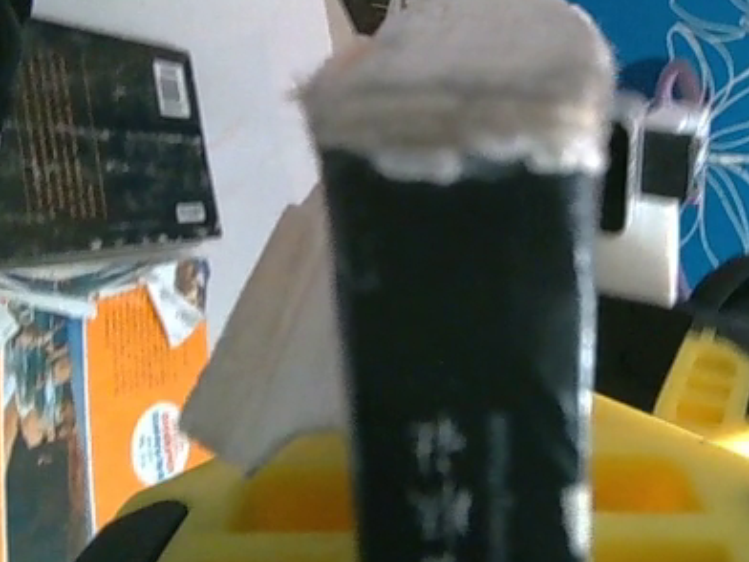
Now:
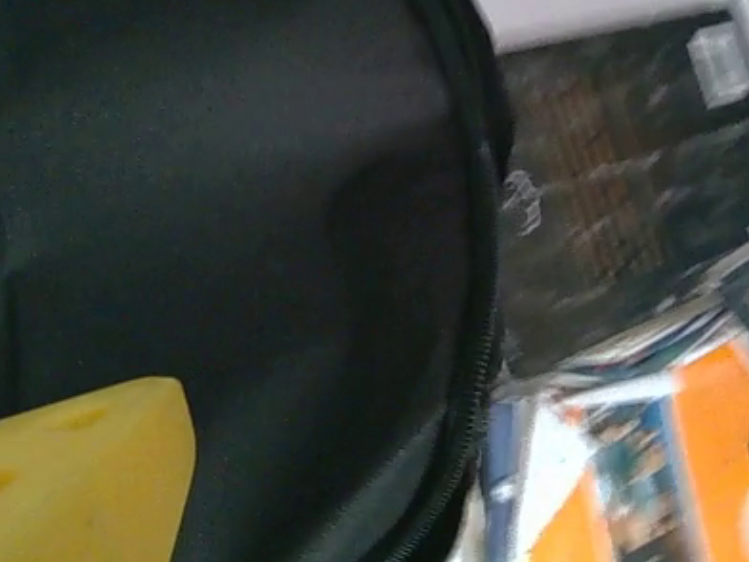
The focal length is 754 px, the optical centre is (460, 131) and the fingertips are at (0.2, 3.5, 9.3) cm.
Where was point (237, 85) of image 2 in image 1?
out of view
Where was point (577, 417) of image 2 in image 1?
[1, 311]
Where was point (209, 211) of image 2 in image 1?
out of view
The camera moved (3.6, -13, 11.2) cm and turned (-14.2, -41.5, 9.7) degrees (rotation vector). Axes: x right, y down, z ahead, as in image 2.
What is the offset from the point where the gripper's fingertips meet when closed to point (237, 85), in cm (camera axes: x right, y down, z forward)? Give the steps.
Match in image 1: out of view, so can't triangulate
Depth by eye ~ 23.0 cm
Right of the camera = (x - centre x) * depth / focal length = (237 - 460) * 23.0 / 754 = -6.8 cm
Down from the camera = (y - centre y) * depth / focal length = (85 - 131) * 23.0 / 754 = -1.4 cm
From the fingertips = (right, down, depth) - fingertips = (-6.8, -1.4, 23.0) - (0.2, 3.5, 9.3) = (-7.0, -4.9, 13.7) cm
Is that point where the fingertips would close? no
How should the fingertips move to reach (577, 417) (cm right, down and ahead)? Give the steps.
Match in image 1: (1, 311)
Lens distortion: small
Corrected for the turn = (1, 311) rotated by (14.2, 41.5, -9.7) degrees = (615, 123)
Parallax in y = 123 - 417 = -294 px
Pixels from centre = 123 - 131 = -8 px
Depth = (focal length * move down - pixels from centre * move ahead) / parallax = (754 * (-13) - (-8) * 11.2) / (-294) = (-9802 - (-89.6)) / (-294) = -9712.4 / (-294) = 33.0 cm
Right of the camera = (x - centre x) * depth / focal length = (577 - 460) * 33.0 / 754 = 5.1 cm
Down from the camera = (y - centre y) * depth / focal length = (417 - 131) * 33.0 / 754 = 12.5 cm
From the fingertips = (right, down, depth) - fingertips = (5.1, 12.5, 33.0) - (0.2, 3.5, 9.3) = (4.9, 9.0, 23.7) cm
Is that point where the fingertips would close? no
